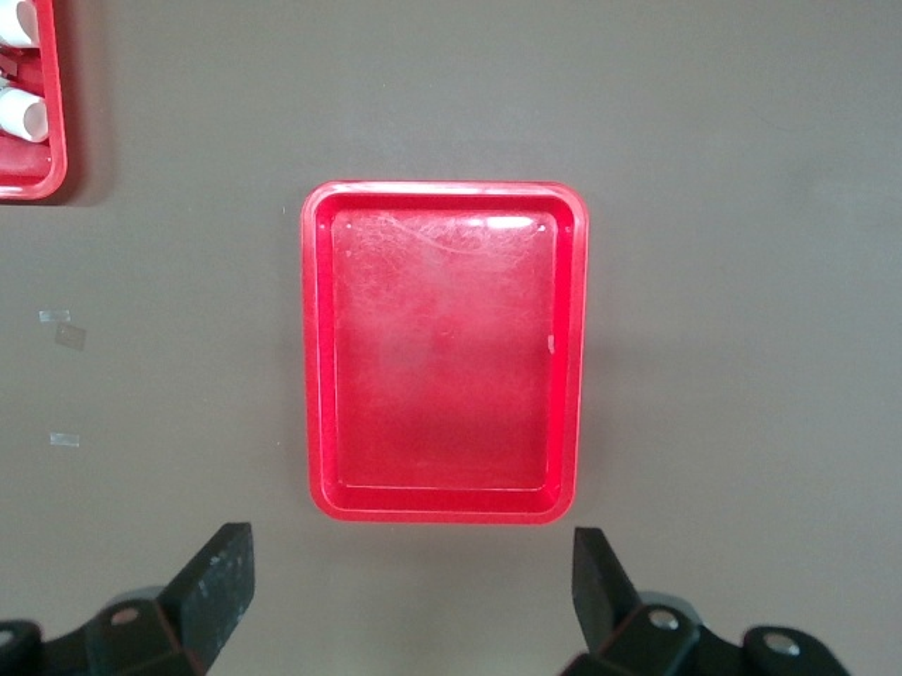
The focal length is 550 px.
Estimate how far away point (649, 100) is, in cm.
50.6
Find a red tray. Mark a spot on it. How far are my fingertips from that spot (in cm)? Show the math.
Where the fingertips would meet: pixel (418, 538), depth ≈ 16.4 cm
Red tray: pixel (446, 288), depth ≈ 53.8 cm
Forward = object depth - fingertip depth = 53.8 - 16.4 = 37.4 cm
Right of the fingertips ≈ 0.2 cm
Down from the fingertips ≈ -11.1 cm
Distance = sqrt(forward^2 + right^2 + down^2) = sqrt(37.4^2 + 0.2^2 + (-11.1)^2) = 39.0 cm
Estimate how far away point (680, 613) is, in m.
0.106
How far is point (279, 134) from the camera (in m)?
0.519
